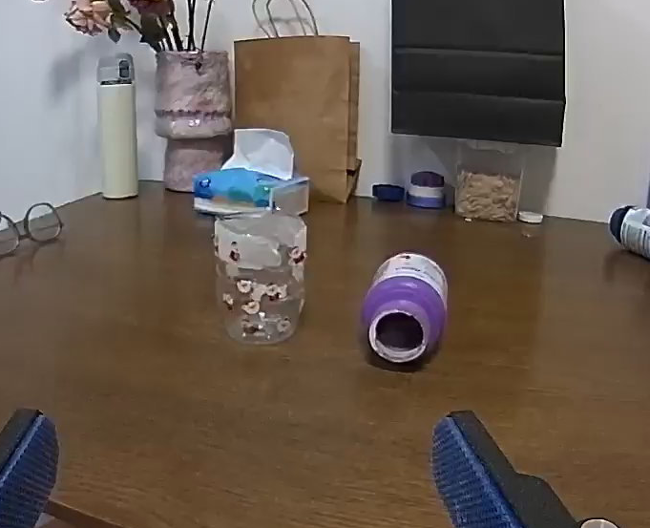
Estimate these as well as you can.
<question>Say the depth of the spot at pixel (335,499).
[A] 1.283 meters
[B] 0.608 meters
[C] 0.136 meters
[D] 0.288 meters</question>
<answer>[D] 0.288 meters</answer>
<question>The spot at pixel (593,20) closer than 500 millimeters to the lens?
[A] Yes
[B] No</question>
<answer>[B] No</answer>
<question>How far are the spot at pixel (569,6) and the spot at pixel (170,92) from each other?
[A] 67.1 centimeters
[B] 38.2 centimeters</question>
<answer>[A] 67.1 centimeters</answer>
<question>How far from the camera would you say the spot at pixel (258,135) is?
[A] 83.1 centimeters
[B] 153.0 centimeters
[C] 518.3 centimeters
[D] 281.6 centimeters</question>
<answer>[A] 83.1 centimeters</answer>
